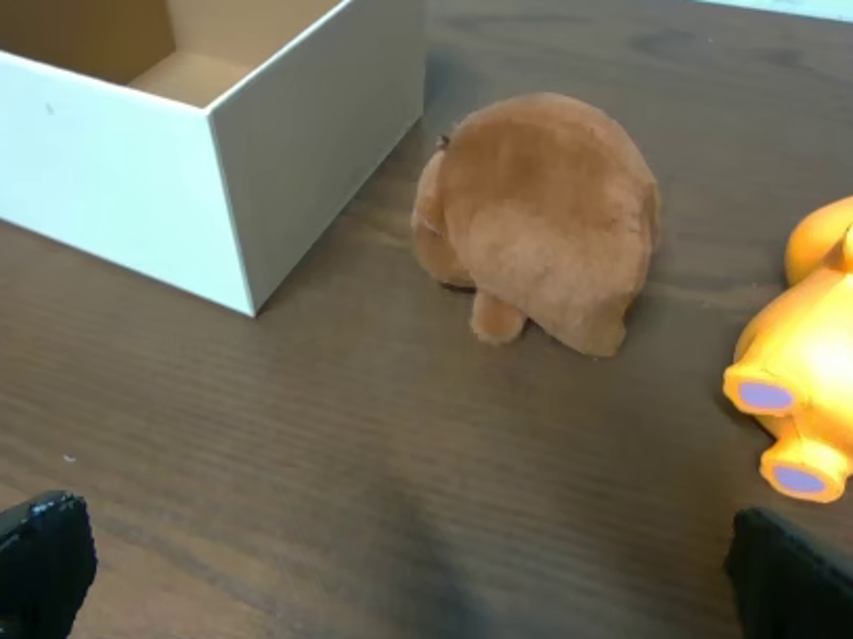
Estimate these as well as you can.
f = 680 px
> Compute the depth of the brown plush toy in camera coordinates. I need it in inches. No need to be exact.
10
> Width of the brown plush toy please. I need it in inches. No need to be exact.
4
